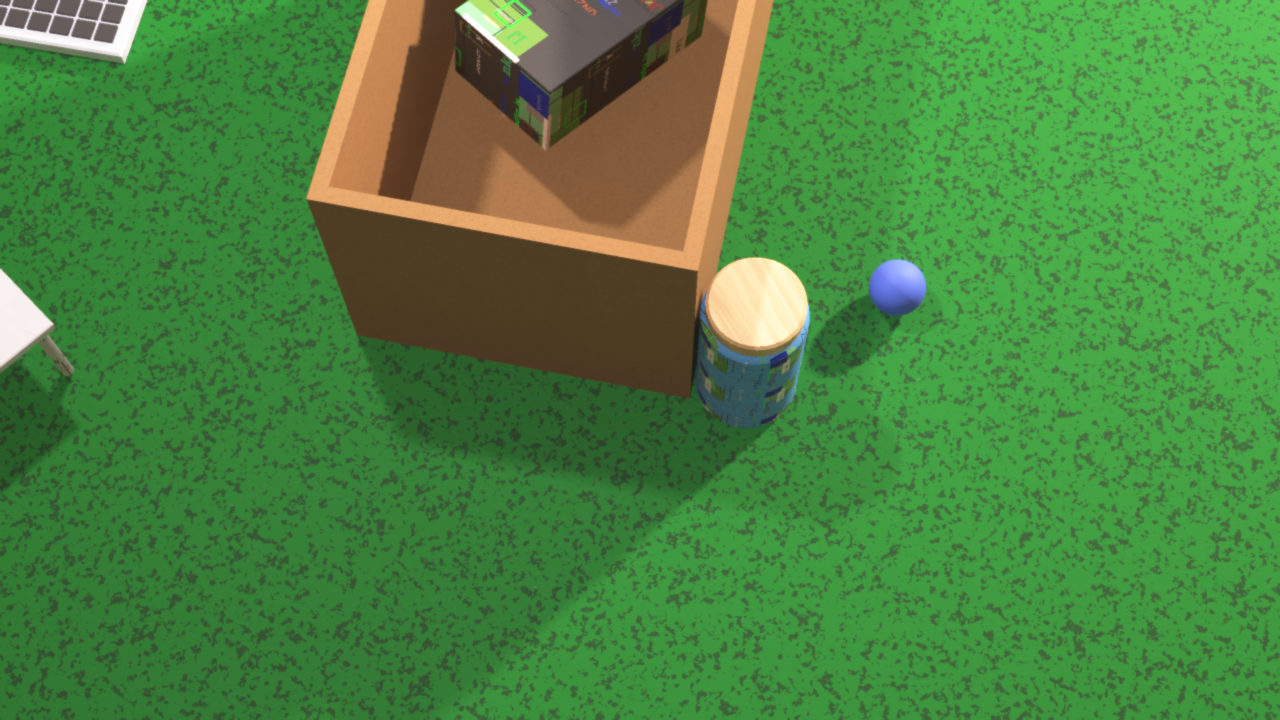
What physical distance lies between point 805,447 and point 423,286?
309 millimetres

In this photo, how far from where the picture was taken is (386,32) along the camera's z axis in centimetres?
123.1

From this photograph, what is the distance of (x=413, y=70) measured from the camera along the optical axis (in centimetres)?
133.0

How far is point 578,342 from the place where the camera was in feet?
4.205

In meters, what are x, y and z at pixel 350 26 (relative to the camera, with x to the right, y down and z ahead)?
(-0.240, -0.276, 1.468)

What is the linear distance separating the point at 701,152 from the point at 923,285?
0.213 metres

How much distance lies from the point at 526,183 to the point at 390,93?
0.549 feet

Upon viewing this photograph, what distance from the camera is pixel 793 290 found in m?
1.210

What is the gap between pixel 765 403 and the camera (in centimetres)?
128.0

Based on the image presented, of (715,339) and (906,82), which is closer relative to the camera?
(715,339)

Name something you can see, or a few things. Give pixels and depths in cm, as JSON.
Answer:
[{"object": "ball", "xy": [897, 287], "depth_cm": 132.8}]

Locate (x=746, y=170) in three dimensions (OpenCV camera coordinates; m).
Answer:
(0.085, -0.151, 1.413)

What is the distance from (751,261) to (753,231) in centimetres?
17.7

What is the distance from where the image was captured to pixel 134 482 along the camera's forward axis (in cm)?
131.2

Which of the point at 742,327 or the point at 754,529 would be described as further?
the point at 754,529

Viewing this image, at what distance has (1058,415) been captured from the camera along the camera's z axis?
52.39 inches

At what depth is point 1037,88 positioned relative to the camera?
144.2 centimetres

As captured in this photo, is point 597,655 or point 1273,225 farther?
point 1273,225
